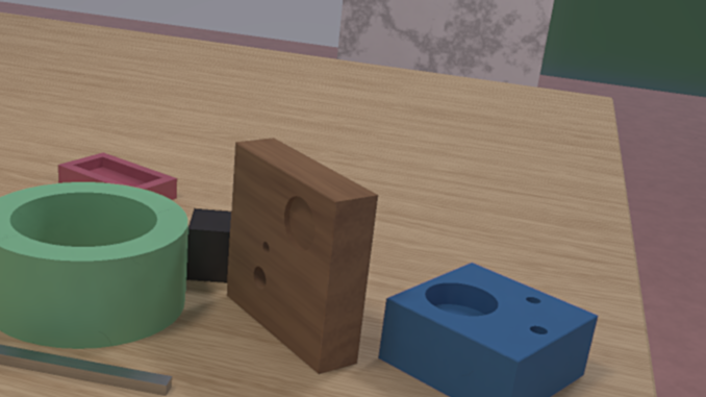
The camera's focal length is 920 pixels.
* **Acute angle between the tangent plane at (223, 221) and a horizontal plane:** 0°
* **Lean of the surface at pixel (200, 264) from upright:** 0°
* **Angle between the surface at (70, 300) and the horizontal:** 90°
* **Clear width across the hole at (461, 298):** 4cm
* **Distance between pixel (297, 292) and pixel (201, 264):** 9cm
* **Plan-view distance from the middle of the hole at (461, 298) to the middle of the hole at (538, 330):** 4cm
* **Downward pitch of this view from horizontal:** 20°
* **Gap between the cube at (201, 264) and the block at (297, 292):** 1cm
